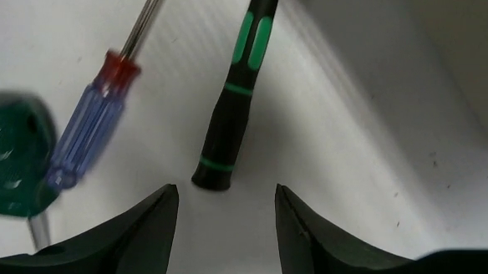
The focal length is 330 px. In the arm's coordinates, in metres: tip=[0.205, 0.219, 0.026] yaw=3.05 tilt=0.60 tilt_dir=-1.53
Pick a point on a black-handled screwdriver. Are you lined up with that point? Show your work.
Black-handled screwdriver: pixel (228, 122)
Going straight down, the gripper lands at: (226, 189)
Offset right in the image ≈ 0.001 m
Offset up in the image ≈ 0.032 m
Image right, in the arm's axes = (cos(yaw), sin(yaw)) = (cos(3.05), sin(3.05)) = (-0.996, 0.091)
Image up, in the arm's axes = (-sin(yaw), cos(yaw)) = (-0.091, -0.996)
Move = offset right × image right + offset up × image up = 0.001 × (-0.996, 0.091) + 0.032 × (-0.091, -0.996) = (-0.004, -0.032) m
Goal = tip + move = (0.205, 0.219) + (-0.004, -0.032) = (0.201, 0.187) m
Distance to move = √((-0.004)² + (-0.032)²) = 0.032 m
Lined up (within 0.02 m)? 0.032 ≥ 0.02, so no
